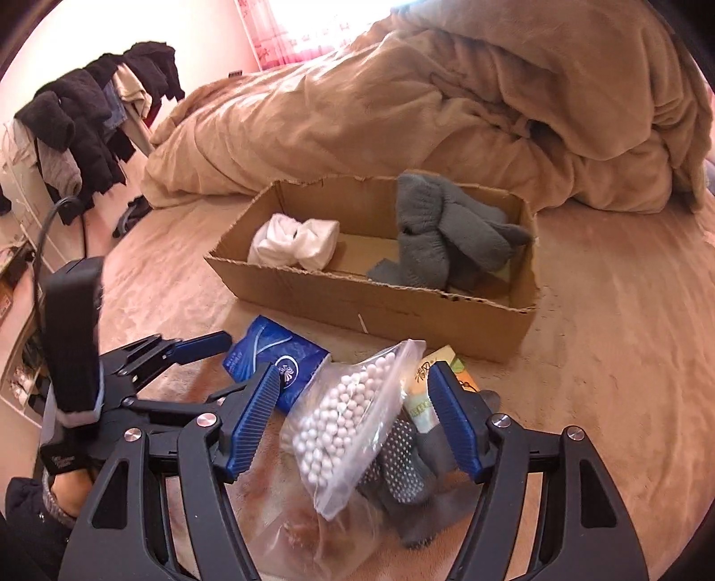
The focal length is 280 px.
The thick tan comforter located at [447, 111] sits 23.6 centimeters from the camera.
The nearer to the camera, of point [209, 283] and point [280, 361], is point [280, 361].
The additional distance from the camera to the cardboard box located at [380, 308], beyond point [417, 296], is 2.5 centimeters.
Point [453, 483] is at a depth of 11.8 centimeters.
